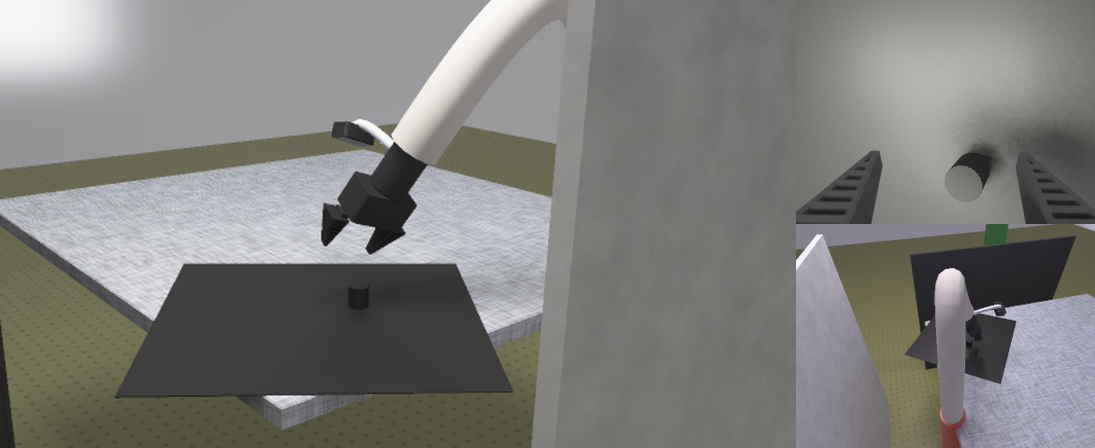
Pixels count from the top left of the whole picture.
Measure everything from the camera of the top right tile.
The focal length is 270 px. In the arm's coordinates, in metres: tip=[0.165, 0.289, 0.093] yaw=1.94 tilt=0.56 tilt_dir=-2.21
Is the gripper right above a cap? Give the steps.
Cap: pixel (967, 177)
Spot straight below the gripper: (978, 128)
Error right in the picture ~ -0.001 m
Error up in the picture ~ -0.030 m
Picture right, in the arm's axes = (cos(yaw), sin(yaw)) = (cos(1.94), sin(1.94)) = (-0.361, 0.933)
Picture up, in the arm's axes = (-sin(yaw), cos(yaw)) = (-0.933, -0.361)
Move = error right * picture right + error up * picture up = -0.001 * (-0.361, 0.933) + (-0.030) * (-0.933, -0.361) = (0.028, 0.010) m
Target = tip + move = (0.165, 0.289) + (0.028, 0.010) = (0.193, 0.299) m
Length of the move = sqrt(0.028**2 + 0.010**2) = 0.030 m
Lined up (within 0.02 m)? 0.030 >= 0.02, so no
